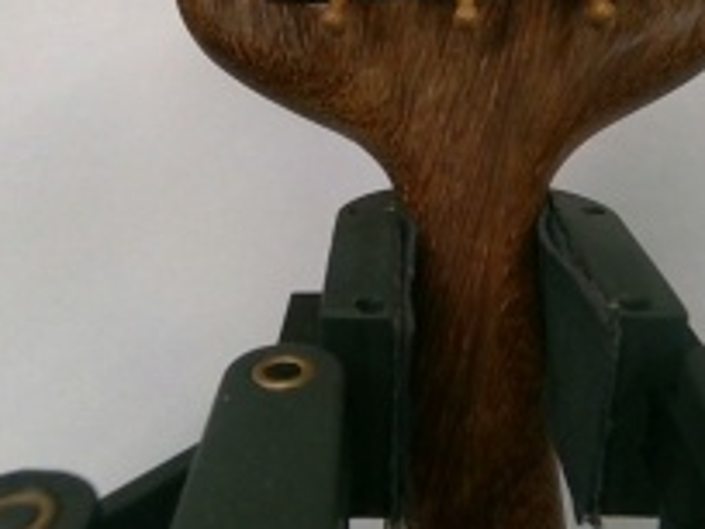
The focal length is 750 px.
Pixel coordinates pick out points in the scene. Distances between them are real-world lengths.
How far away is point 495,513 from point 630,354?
0.087ft

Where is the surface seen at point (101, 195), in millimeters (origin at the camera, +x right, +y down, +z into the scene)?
(-81, -23, 247)

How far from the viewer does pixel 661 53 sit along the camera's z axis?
8.2cm

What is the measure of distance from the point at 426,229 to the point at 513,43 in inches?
0.96

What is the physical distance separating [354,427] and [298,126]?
0.18 metres

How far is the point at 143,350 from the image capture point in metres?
0.21

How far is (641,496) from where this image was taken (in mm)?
76

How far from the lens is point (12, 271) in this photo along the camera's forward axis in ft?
0.77

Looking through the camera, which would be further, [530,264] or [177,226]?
[177,226]

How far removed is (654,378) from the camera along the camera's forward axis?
0.233 feet

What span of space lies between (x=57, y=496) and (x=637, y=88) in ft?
0.24

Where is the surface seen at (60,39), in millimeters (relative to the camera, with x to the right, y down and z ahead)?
(-120, -93, 310)

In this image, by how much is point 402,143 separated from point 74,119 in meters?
0.22

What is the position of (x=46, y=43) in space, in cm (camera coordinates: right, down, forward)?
(-12.6, -9.2, 31.2)

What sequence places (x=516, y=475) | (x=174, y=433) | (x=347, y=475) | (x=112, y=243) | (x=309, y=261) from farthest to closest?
1. (x=112, y=243)
2. (x=309, y=261)
3. (x=174, y=433)
4. (x=516, y=475)
5. (x=347, y=475)

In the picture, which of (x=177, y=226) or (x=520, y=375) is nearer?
(x=520, y=375)

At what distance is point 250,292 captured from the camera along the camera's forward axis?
210 mm

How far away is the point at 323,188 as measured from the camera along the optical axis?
0.23 meters

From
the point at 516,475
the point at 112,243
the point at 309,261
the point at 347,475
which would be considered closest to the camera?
the point at 347,475

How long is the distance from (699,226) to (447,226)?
4.98 inches

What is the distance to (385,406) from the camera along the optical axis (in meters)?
0.07

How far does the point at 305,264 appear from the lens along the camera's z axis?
0.690 ft
